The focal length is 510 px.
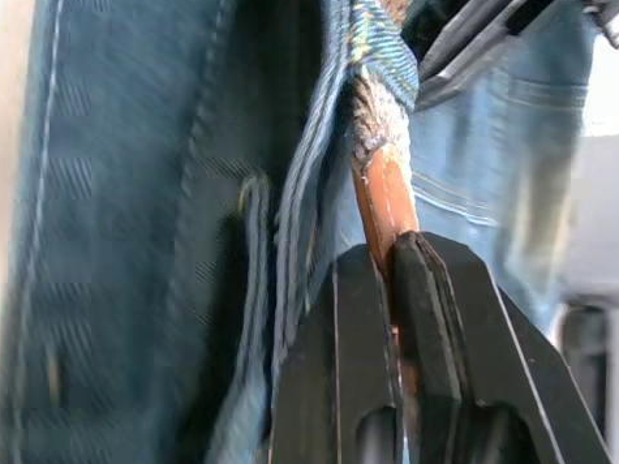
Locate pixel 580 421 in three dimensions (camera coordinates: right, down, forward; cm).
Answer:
(3.1, 2.2, 5.5)

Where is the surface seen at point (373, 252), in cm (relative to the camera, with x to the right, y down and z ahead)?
(1.1, 0.3, 8.5)

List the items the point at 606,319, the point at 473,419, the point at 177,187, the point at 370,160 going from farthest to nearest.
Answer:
the point at 606,319
the point at 177,187
the point at 370,160
the point at 473,419

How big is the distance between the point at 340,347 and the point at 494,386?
1.9 cm

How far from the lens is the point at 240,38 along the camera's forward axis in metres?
0.129

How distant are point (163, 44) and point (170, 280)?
0.167ft

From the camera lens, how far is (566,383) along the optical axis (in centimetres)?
5.9

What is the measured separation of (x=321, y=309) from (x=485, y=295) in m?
0.023

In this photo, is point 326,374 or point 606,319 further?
point 606,319

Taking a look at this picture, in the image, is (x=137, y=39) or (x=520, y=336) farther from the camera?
(x=137, y=39)

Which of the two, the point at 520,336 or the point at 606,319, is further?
the point at 606,319

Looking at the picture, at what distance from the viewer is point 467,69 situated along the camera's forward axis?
200 millimetres

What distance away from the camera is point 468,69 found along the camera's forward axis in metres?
0.200

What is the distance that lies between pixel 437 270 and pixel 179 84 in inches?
2.92

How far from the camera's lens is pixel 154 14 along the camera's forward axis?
0.367 feet

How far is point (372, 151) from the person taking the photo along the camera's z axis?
9.5cm

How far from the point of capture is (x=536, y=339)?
6.4cm

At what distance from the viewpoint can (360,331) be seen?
0.067m

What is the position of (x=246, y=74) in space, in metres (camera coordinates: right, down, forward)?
(-0.015, -0.039, 0.131)

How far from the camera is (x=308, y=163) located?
0.101 metres

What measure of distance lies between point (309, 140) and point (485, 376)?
0.059 m

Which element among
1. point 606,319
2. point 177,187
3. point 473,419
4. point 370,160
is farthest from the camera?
point 606,319

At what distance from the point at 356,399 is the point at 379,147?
5.2cm
